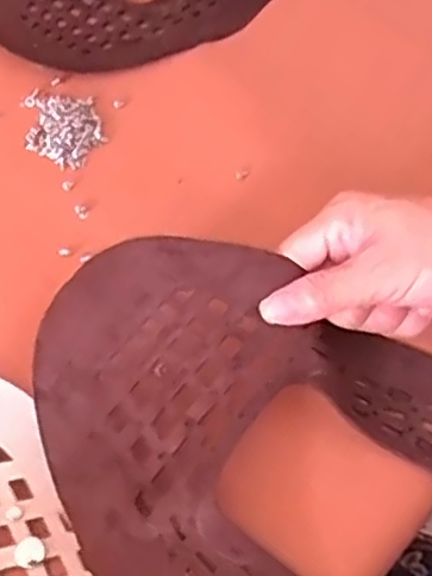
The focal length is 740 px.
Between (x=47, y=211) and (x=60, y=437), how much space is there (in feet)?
0.479

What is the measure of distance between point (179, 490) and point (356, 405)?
0.335 ft

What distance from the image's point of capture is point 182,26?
0.515 m

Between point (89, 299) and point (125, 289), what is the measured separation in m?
0.017

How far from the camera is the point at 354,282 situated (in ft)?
1.091

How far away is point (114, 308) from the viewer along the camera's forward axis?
340mm

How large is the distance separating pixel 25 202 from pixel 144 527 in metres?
0.197

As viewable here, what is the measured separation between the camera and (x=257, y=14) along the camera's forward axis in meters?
0.520

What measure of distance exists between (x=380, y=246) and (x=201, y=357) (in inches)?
3.66

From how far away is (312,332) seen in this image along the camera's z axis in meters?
0.355

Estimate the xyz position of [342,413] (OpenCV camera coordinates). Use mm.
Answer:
(57, 57, 353)

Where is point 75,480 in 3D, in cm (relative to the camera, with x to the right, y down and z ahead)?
(-5.9, 7.9, 31.3)

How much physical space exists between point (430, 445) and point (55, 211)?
0.756ft

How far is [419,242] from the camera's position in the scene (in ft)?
1.062

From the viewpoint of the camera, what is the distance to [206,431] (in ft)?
1.075

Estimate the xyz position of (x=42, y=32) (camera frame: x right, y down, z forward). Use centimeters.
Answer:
(-12.0, -17.6, 49.4)

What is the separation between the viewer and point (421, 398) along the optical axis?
1.238 feet

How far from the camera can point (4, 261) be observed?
15.39 inches
